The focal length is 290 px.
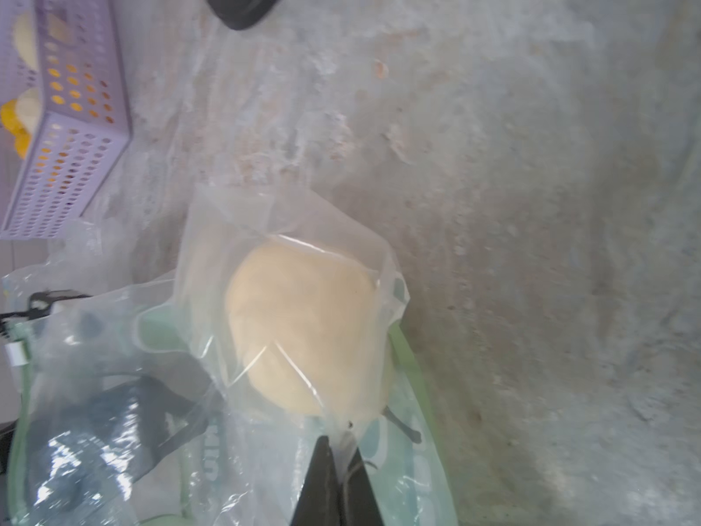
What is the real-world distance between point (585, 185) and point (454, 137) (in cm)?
5.9

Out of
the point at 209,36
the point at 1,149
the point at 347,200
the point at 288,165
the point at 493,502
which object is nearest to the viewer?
the point at 493,502

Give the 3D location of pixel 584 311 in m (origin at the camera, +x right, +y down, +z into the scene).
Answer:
(0.095, 0.019, 0.125)

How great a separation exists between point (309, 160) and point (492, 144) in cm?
11.3

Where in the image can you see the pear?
(308, 327)

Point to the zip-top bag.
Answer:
[108,364]

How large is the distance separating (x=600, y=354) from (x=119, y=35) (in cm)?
56.3

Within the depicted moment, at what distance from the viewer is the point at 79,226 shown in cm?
46.6

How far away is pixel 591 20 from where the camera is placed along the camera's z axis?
0.127 meters

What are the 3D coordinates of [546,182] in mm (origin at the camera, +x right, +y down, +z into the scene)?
(84, -32, 133)

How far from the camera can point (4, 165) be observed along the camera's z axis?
477mm

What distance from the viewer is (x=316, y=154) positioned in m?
0.201

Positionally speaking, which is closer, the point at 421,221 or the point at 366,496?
the point at 366,496

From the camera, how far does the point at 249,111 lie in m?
0.239

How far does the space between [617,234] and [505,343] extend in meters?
0.058

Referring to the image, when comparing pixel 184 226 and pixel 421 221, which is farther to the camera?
pixel 184 226

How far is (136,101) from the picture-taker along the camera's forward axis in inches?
13.80

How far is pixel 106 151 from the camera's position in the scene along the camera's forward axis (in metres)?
0.355

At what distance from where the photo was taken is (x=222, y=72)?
257 millimetres
